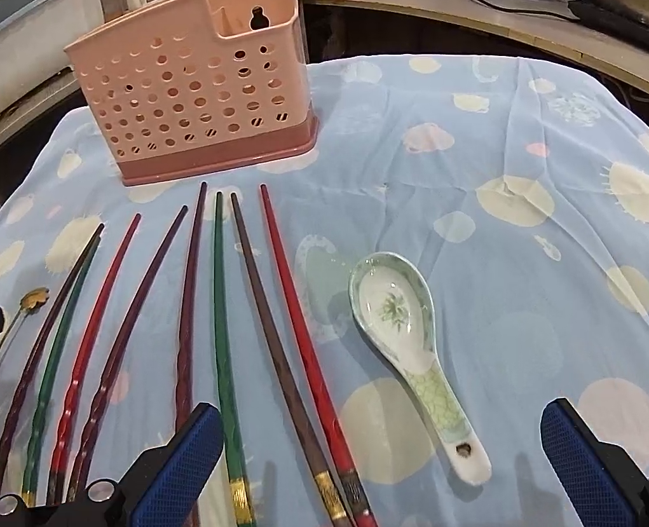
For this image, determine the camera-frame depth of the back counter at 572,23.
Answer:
approximately 507 millimeters
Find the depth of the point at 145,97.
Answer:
approximately 267 millimeters
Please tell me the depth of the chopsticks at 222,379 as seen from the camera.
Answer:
approximately 180 millimeters
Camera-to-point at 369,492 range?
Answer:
approximately 137 millimeters
